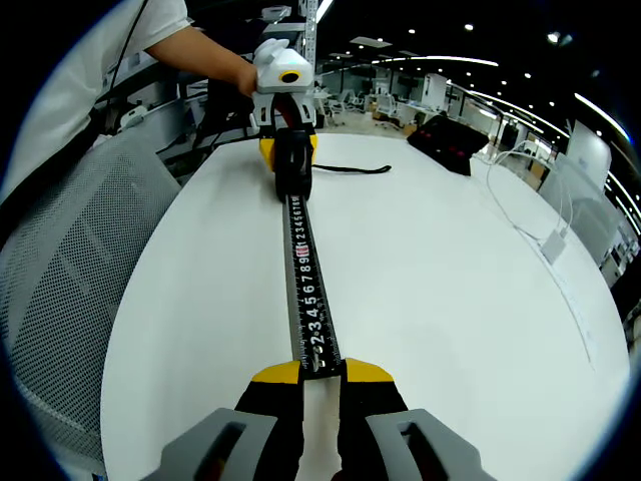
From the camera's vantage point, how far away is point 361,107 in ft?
14.45

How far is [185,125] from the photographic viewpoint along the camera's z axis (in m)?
0.93

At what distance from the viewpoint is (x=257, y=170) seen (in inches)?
13.03

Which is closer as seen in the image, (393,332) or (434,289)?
(393,332)

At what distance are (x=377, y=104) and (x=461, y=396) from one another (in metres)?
5.37

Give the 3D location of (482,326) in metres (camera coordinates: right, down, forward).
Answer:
(0.144, 0.064, 0.144)

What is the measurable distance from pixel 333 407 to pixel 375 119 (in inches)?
206.35

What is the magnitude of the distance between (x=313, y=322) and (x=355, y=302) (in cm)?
4.2

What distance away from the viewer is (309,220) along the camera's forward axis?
0.702ft

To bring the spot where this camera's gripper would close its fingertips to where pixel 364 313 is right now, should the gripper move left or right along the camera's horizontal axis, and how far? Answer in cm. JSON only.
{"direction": "right", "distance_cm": 2.7}

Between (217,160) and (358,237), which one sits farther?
(217,160)

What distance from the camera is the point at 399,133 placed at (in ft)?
11.37

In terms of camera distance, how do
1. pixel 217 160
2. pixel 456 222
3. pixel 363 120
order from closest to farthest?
pixel 456 222
pixel 217 160
pixel 363 120

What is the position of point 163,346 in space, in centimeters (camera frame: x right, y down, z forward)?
(-12.4, 7.1, 12.0)

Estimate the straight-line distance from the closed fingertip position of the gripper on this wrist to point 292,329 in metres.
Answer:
0.03

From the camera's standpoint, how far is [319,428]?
9.5 cm

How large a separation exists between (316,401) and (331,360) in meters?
0.03

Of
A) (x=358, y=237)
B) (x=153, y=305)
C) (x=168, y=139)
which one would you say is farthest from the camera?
(x=168, y=139)

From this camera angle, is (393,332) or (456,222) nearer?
(393,332)

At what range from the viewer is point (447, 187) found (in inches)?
13.03

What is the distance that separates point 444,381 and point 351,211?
20.2 cm

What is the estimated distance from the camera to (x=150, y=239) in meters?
0.20

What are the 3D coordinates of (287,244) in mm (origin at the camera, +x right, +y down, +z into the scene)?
(-33, -10, 197)

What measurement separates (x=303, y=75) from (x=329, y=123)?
410.6 centimetres

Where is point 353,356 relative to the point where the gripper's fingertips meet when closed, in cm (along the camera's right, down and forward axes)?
(1.6, 0.7, 0.6)

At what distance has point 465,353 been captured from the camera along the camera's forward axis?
12.8cm

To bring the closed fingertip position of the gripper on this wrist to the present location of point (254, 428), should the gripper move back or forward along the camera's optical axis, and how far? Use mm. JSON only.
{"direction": "back", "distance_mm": 80}
